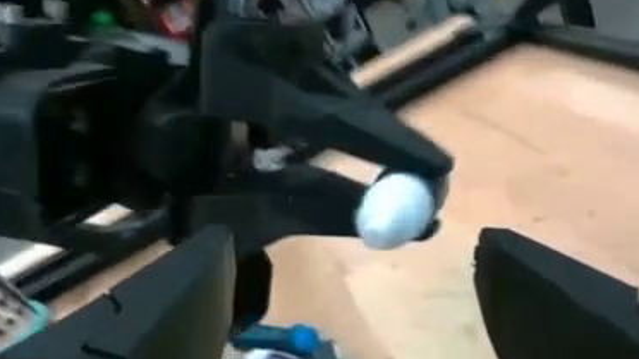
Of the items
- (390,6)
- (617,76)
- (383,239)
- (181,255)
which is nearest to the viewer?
(181,255)

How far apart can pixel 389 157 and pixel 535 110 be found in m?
0.371

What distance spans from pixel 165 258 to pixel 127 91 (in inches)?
4.76

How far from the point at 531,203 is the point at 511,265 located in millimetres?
323

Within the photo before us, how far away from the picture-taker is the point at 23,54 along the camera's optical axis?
16.6cm

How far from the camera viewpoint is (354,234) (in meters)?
0.177

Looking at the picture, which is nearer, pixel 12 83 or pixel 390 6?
pixel 12 83

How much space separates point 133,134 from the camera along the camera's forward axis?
0.194 meters

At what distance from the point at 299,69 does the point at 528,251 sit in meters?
0.122

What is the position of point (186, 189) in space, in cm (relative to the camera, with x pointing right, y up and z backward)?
(-4.8, -0.4, -20.0)

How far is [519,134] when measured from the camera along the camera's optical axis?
47.1cm

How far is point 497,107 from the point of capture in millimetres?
525

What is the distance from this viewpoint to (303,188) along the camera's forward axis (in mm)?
192

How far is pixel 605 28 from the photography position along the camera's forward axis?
2.364 metres

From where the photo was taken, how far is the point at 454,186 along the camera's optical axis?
45.1 centimetres

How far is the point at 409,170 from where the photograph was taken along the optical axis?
0.537ft

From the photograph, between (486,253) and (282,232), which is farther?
(282,232)

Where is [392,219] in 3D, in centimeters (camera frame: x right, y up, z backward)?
(2.0, -1.1, -15.6)

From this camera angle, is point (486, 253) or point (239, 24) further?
point (239, 24)

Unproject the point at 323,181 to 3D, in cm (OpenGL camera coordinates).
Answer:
(0.1, 0.0, -19.9)

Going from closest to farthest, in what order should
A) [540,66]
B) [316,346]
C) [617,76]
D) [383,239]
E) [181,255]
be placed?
1. [181,255]
2. [383,239]
3. [316,346]
4. [617,76]
5. [540,66]

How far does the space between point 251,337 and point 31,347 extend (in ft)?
1.098

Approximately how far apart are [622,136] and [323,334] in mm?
259
